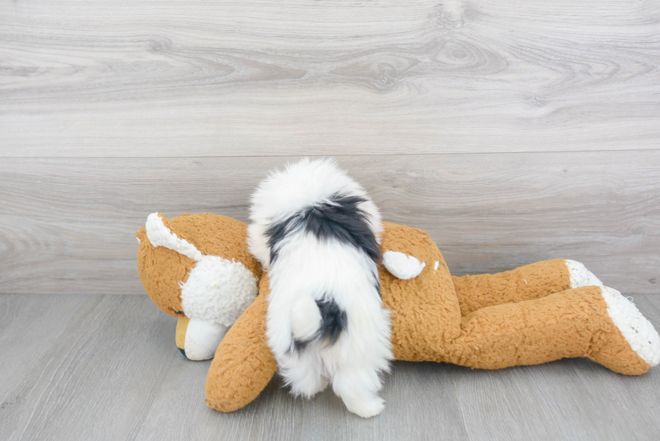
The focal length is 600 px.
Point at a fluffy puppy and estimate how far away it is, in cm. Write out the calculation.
Location: (322, 282)
Edges: (300, 161), (349, 409)
Size in the image = √((349 - 300)² + (409 - 161)²) = 253 px
Actual size ≈ 29.0 cm
Distance from the camera = focal length × actual size / size in the image = 600 × 29.0 / 253 = 68.8 cm
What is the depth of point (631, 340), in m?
0.724
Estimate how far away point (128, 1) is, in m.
0.840
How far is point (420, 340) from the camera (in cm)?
74.2
